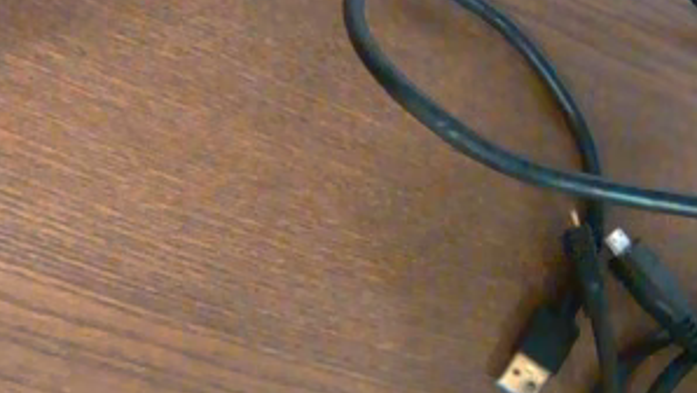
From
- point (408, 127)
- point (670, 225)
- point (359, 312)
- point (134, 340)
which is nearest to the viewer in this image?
point (134, 340)

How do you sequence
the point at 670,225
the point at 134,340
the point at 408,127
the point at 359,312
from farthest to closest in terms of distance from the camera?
the point at 670,225, the point at 408,127, the point at 359,312, the point at 134,340

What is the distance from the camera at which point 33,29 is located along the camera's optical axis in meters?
0.229

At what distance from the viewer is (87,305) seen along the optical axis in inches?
8.50

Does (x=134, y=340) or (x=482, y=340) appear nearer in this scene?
(x=134, y=340)

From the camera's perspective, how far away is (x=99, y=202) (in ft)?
0.734

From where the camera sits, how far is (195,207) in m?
0.233

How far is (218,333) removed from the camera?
0.742ft

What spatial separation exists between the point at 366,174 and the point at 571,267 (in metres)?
0.078

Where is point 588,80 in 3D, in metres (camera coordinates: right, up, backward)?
(0.085, 0.041, -0.288)

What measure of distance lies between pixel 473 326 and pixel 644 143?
9.7cm

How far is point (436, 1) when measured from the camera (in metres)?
0.276

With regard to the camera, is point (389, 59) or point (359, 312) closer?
point (359, 312)

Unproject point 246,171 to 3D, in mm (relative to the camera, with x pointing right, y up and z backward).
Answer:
(-33, 8, -240)

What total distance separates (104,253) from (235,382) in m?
0.055

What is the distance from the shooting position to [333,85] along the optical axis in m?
0.256

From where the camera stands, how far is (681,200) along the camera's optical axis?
0.734ft

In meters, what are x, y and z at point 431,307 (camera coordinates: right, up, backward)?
(0.026, -0.036, -0.250)

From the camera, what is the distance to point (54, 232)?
0.217 m

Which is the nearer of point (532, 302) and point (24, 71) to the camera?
point (24, 71)

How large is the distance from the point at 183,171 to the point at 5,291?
0.064 meters

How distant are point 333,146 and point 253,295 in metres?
0.056

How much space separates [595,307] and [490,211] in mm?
46
